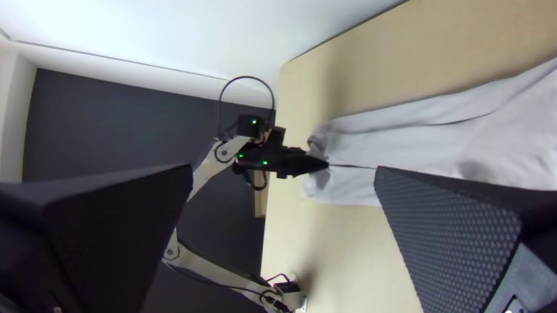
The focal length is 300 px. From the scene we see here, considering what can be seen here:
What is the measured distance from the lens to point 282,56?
88.8cm

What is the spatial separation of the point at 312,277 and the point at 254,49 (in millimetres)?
668

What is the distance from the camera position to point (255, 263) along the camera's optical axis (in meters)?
1.979

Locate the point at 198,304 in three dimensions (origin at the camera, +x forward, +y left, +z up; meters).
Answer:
(1.756, 0.523, -1.017)

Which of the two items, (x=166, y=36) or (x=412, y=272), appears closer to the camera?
(x=412, y=272)

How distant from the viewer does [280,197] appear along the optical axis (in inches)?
34.97

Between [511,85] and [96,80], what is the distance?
6.480 feet

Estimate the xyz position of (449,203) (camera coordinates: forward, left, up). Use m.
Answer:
(0.065, -0.042, -0.014)

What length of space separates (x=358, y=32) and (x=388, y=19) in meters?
0.097

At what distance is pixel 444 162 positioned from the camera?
1.210 feet

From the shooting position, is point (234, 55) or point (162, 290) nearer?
point (234, 55)

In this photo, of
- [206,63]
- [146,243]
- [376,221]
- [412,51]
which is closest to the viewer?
[146,243]

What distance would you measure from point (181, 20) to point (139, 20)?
0.138 meters

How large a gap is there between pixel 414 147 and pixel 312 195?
32.9 cm

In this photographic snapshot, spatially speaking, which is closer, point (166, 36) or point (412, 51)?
point (412, 51)

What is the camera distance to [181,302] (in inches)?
67.62

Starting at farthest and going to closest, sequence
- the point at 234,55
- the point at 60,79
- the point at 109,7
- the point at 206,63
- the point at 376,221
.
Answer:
the point at 60,79, the point at 206,63, the point at 234,55, the point at 109,7, the point at 376,221

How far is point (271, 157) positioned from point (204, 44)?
0.440 metres

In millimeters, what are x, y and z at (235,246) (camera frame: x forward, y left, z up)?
(1924, 286, -621)

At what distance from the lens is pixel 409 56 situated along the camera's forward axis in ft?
1.464

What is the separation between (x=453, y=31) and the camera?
14.10 inches

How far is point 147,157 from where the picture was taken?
1748 millimetres

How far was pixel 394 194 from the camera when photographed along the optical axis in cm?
9.7
